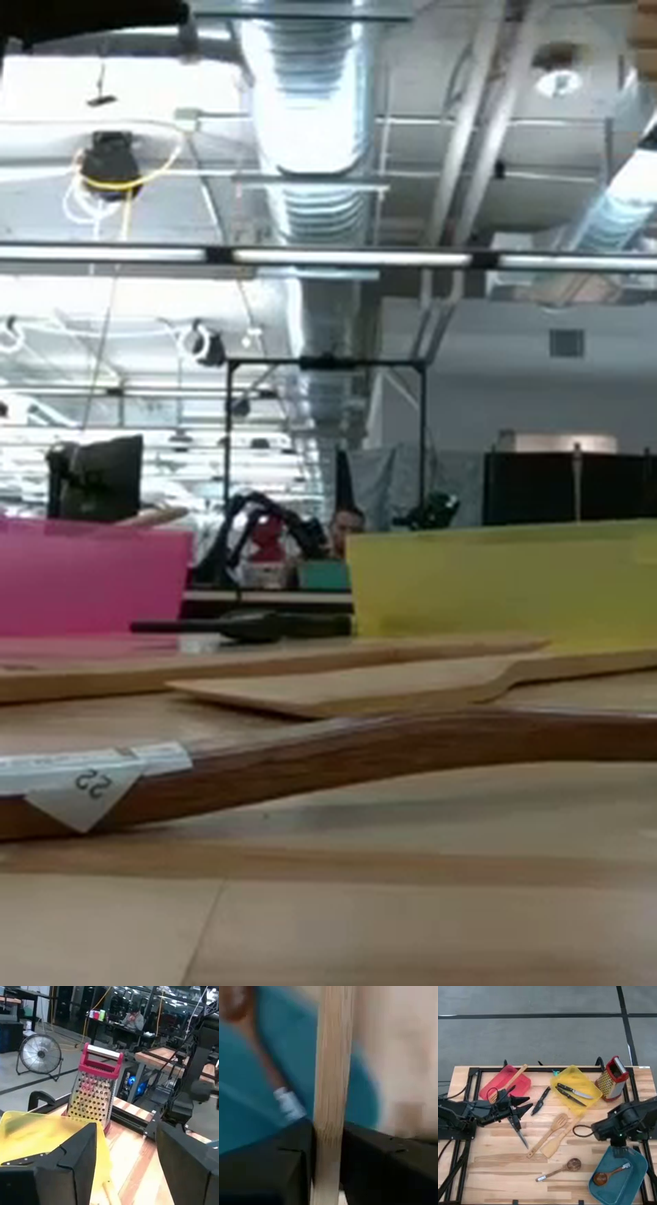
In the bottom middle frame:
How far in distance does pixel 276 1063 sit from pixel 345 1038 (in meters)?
0.24

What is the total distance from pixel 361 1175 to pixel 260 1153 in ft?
0.11

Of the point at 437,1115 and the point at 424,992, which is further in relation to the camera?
the point at 437,1115

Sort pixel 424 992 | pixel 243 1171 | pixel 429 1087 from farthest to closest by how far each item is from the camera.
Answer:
pixel 429 1087, pixel 424 992, pixel 243 1171

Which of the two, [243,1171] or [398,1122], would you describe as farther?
[398,1122]

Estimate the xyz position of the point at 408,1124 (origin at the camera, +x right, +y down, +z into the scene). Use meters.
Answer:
(0.093, 0.033, 0.334)

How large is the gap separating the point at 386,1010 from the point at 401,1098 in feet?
0.33

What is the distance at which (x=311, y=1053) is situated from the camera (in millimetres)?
303

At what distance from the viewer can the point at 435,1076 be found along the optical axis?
0.30 metres

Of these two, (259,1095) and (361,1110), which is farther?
(259,1095)

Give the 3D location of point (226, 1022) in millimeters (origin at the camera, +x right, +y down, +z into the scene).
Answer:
(-113, -81, 292)

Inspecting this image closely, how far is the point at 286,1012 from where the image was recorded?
0.29 m

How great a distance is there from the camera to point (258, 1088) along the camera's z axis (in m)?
0.33

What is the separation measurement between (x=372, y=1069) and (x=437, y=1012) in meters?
0.08

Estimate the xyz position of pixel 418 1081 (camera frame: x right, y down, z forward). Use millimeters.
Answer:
(95, -16, 306)

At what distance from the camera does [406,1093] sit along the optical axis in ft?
1.03

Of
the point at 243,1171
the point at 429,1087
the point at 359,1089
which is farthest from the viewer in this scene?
the point at 429,1087

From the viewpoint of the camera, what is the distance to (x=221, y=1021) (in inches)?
11.76

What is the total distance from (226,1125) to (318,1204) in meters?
0.24

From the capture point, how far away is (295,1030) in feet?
0.96

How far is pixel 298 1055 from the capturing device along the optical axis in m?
0.31

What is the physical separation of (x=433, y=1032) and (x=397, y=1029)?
0.111ft

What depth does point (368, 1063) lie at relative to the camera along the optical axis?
0.30 m
